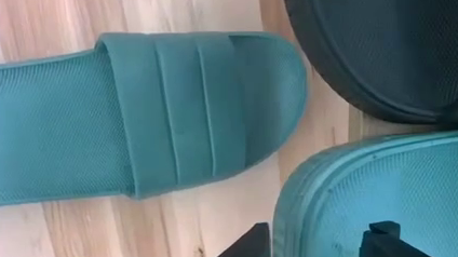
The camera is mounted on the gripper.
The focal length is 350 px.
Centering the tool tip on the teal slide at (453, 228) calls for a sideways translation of 0.06 m to the right.
